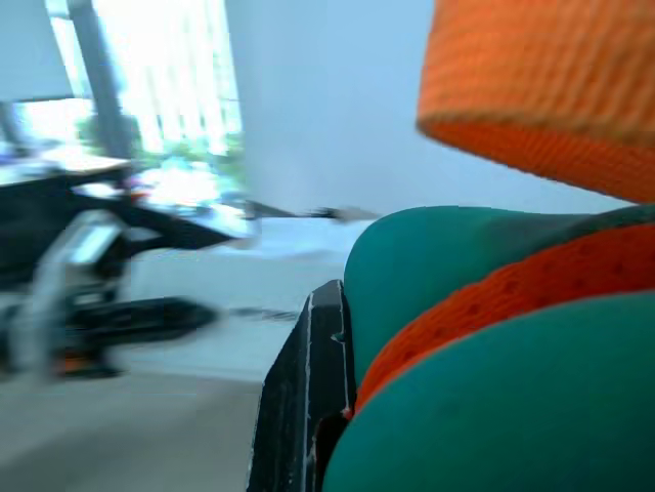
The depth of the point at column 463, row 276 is 67mm.
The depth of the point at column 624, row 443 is 42mm.
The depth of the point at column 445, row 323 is 61mm.
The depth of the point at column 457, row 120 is 64mm.
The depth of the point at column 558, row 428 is 44mm.
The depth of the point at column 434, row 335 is 61mm.
